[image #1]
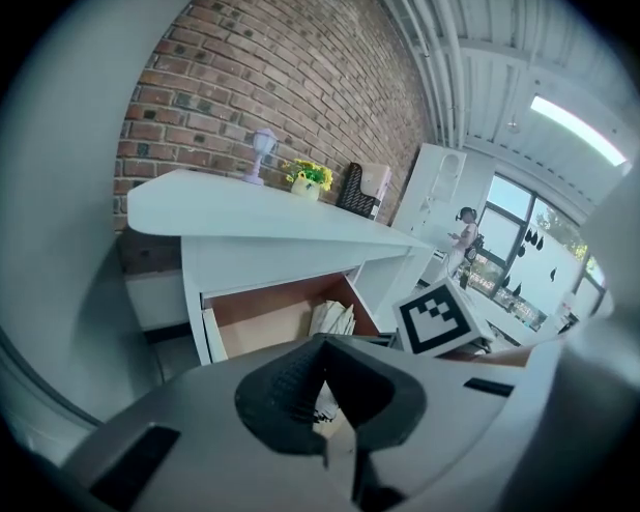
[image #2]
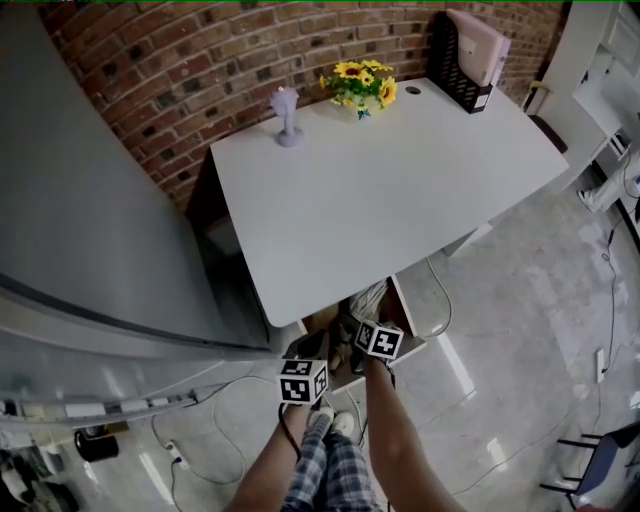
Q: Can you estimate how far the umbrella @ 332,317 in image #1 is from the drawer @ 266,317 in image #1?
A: 132 millimeters
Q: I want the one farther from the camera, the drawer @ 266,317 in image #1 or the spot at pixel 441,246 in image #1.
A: The spot at pixel 441,246 in image #1
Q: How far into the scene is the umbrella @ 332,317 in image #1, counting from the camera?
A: 306 millimeters
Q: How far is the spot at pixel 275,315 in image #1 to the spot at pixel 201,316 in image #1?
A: 176 millimeters
